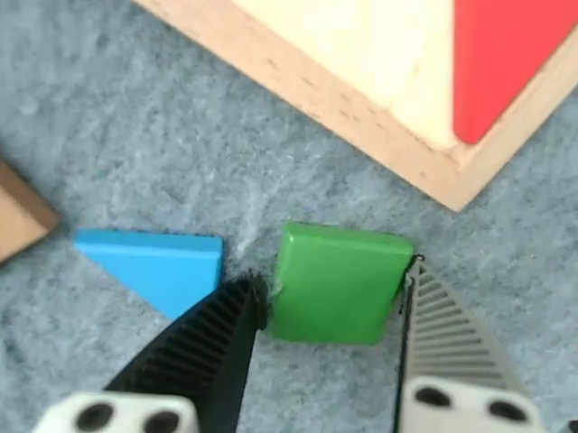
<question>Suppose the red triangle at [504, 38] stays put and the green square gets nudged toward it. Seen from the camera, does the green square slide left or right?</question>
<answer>right</answer>
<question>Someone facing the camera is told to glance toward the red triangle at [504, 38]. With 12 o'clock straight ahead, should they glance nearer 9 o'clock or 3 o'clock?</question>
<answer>9 o'clock</answer>
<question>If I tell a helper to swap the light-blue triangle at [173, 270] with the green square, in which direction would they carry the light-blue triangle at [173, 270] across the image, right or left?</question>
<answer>right</answer>
